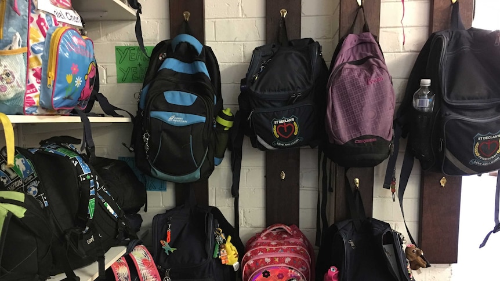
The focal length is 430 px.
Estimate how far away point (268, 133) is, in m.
1.392
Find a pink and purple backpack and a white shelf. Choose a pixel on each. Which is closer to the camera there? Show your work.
Pink and purple backpack: pixel (358, 102), depth ≈ 131.6 cm
White shelf: pixel (64, 119), depth ≈ 116.3 cm
Comparison: 116.3 < 131.6
Answer: white shelf
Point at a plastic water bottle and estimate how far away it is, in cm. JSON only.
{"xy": [424, 97], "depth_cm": 136.3}
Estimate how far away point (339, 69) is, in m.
1.363
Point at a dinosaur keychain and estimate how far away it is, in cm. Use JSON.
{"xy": [167, 241], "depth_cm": 150.0}
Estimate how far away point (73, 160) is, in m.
1.218
